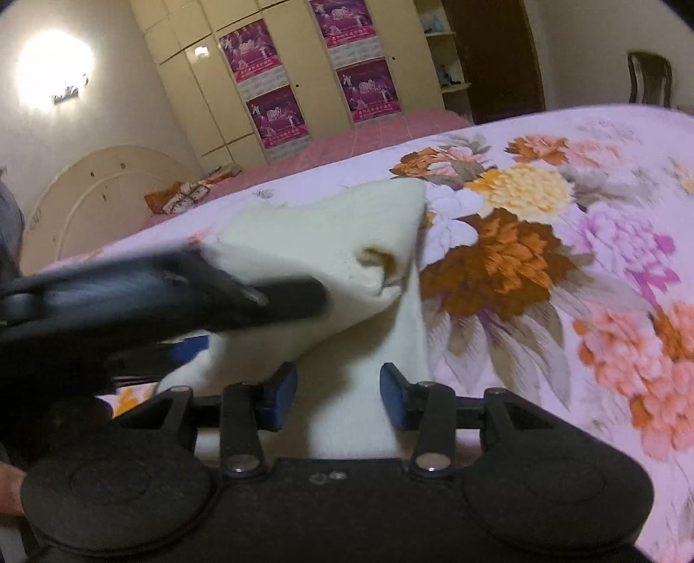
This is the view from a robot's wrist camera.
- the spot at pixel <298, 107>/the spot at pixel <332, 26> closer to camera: The spot at pixel <332, 26>
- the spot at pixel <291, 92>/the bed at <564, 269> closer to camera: The bed at <564, 269>
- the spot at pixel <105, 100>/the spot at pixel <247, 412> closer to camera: The spot at pixel <247, 412>
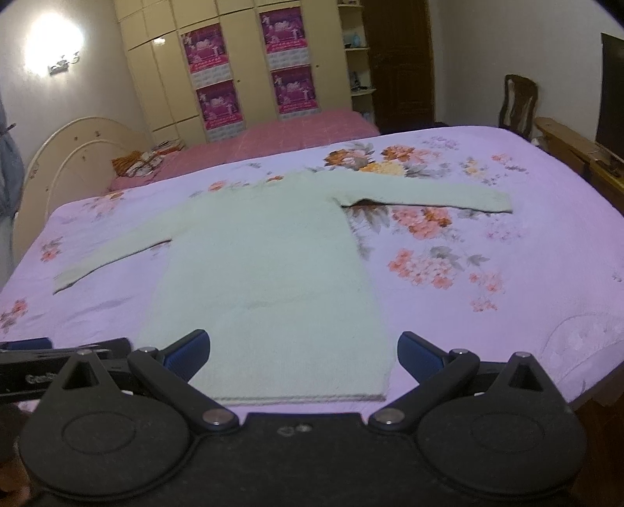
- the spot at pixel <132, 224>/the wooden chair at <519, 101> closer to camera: The spot at pixel <132, 224>
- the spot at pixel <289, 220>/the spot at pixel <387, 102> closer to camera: The spot at pixel <289, 220>
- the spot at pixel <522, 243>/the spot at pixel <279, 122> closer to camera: The spot at pixel <522, 243>
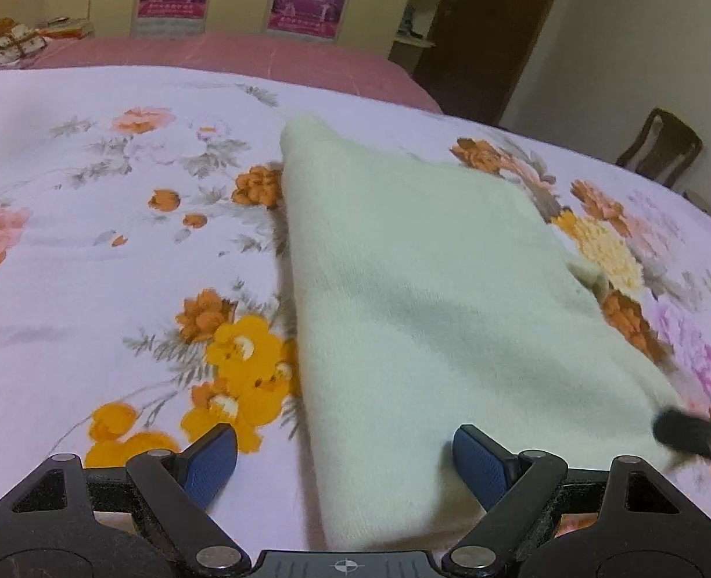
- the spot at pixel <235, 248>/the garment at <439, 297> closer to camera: The garment at <439, 297>
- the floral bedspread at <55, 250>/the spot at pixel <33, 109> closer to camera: The floral bedspread at <55, 250>
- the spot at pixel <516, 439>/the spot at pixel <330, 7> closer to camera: The spot at pixel <516, 439>
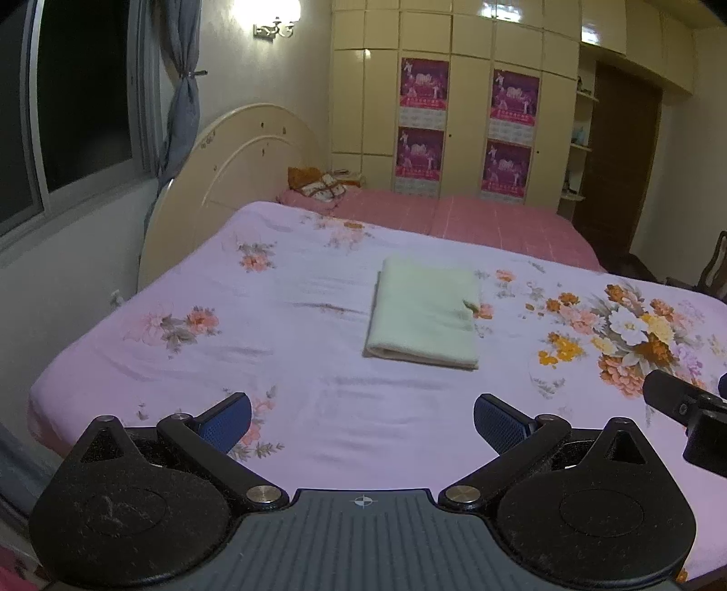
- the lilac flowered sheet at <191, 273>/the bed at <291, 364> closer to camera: The bed
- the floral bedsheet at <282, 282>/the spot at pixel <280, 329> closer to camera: The spot at pixel <280, 329>
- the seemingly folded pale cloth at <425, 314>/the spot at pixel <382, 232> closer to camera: The seemingly folded pale cloth at <425, 314>
